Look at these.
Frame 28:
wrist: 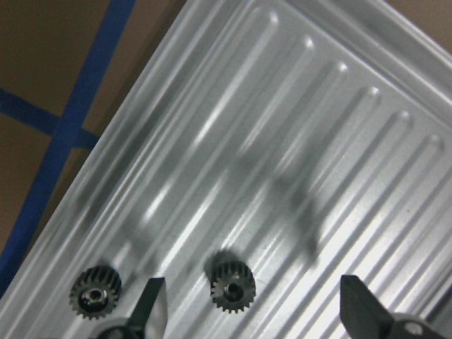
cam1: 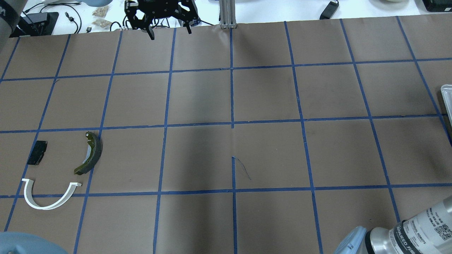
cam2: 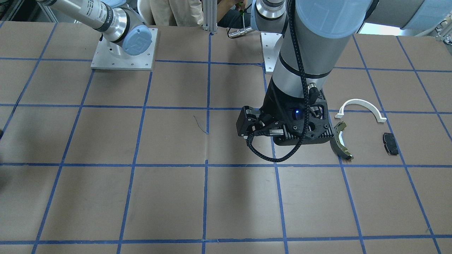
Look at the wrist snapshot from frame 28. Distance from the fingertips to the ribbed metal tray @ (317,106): 3.6 inches.
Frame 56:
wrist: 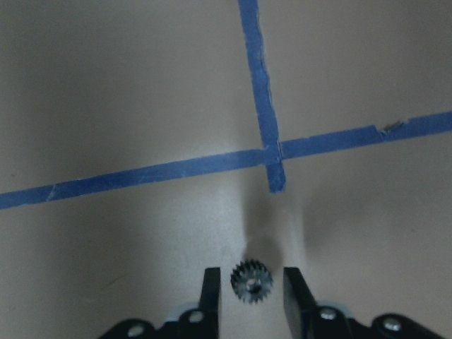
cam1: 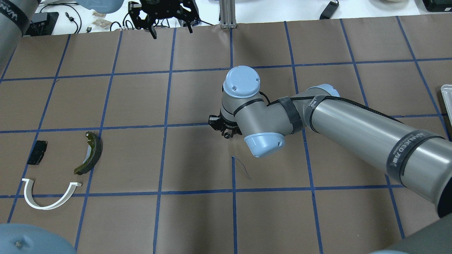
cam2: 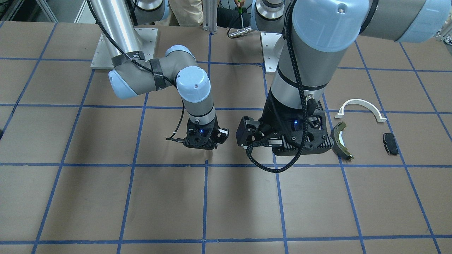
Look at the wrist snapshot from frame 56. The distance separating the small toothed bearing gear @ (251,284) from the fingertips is 1.3 inches.
